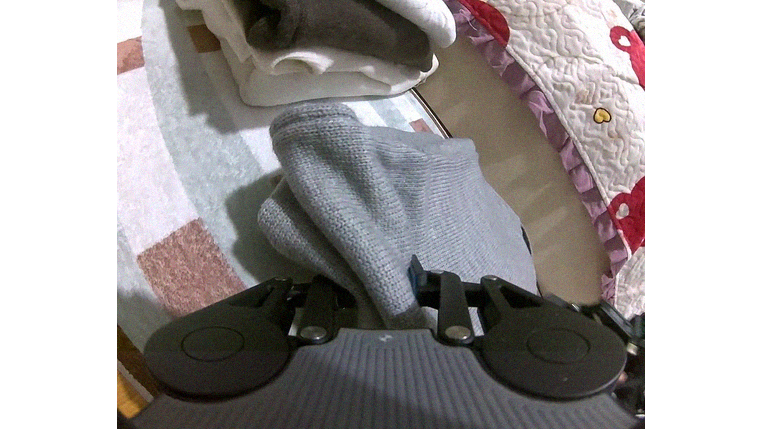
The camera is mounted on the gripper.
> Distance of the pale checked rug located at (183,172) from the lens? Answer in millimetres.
about 130 millimetres
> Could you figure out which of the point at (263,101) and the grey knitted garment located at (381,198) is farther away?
the point at (263,101)
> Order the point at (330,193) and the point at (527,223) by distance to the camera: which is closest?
the point at (330,193)
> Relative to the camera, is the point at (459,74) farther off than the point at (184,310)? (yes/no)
yes
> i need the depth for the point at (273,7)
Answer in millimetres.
about 102 millimetres
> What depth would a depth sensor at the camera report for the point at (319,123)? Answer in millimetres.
about 91 millimetres
